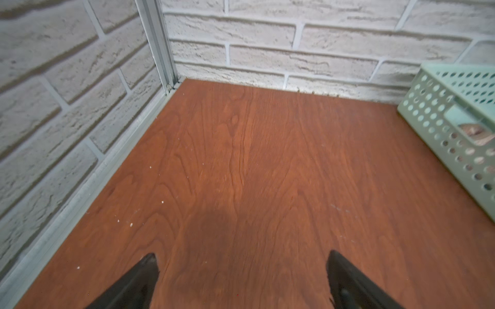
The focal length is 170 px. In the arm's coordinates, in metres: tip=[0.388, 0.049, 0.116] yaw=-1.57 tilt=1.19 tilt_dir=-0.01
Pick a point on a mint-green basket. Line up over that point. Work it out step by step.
Mint-green basket: at (449, 99)
Going straight down, the gripper lands at: (241, 285)
Gap right in the image ≈ 0.322 m
Gap up in the image ≈ 0.217 m
Image right, in the arm's axes = (cos(yaw), sin(yaw)) = (cos(-1.57), sin(-1.57)) = (0.001, -1.000)
Image up, in the arm's axes = (-sin(yaw), cos(yaw)) = (1.000, 0.001)
Move = gap right * image right + gap up * image up = 0.322 * (0.001, -1.000) + 0.217 * (1.000, 0.001) = (0.217, -0.322) m
New position = tip + move = (0.388, 0.049) + (0.217, -0.322) = (0.605, -0.273) m
Length of the move = sqrt(0.217^2 + (-0.322)^2) = 0.388 m
Already lined up (within 0.02 m)? 0.388 >= 0.02, so no
